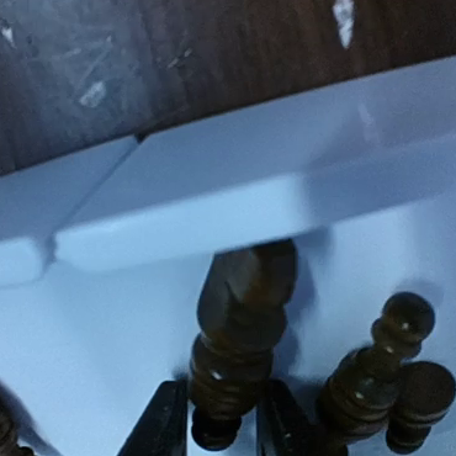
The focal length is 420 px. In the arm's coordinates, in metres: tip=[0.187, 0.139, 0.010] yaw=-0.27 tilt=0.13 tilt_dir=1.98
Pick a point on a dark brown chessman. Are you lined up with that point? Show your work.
Dark brown chessman: at (427, 396)
Going straight down, the gripper lands at: (222, 401)
Gap right in the picture ~ 0.048 m
Gap up in the picture ~ 0.007 m
Picture right, in the arm's axes = (cos(yaw), sin(yaw)) = (cos(-0.27), sin(-0.27)) = (0.964, -0.267)
Picture up, in the arm's axes = (-sin(yaw), cos(yaw)) = (0.267, 0.964)
Move = gap right * picture right + gap up * picture up = 0.048 * (0.964, -0.267) + 0.007 * (0.267, 0.964) = (0.048, -0.006) m
New position = tip + move = (0.187, 0.139) + (0.048, -0.006) = (0.235, 0.133) m
Distance to move = sqrt(0.048**2 + (-0.006)**2) = 0.048 m
Lined up (within 0.02 m)? 0.048 >= 0.02, so no
